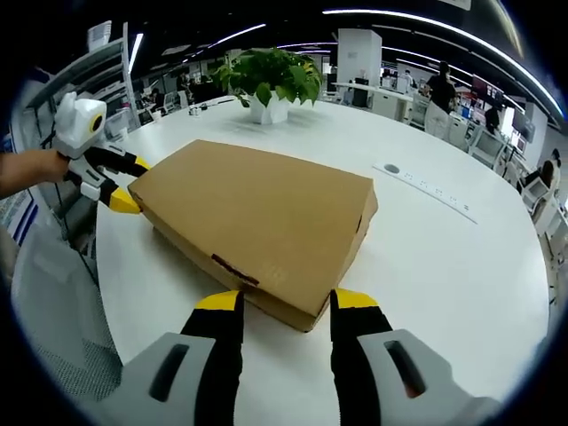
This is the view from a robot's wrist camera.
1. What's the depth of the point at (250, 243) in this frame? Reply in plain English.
From the viewpoint of this photo, the point at (250, 243) is 126 mm away.
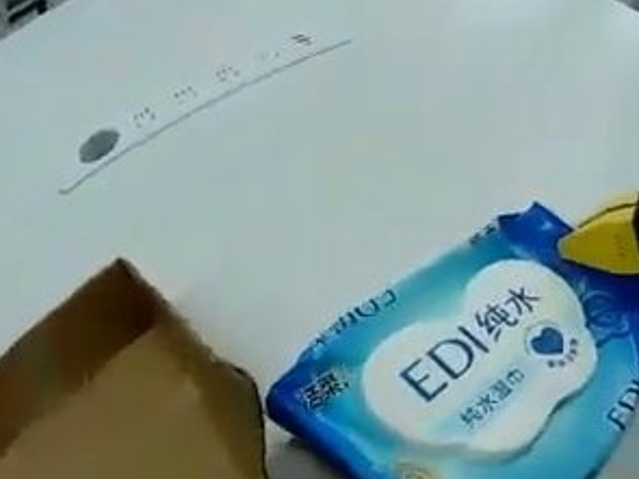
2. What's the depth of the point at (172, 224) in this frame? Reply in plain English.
From the viewpoint of this photo, the point at (172, 224) is 290 mm away.
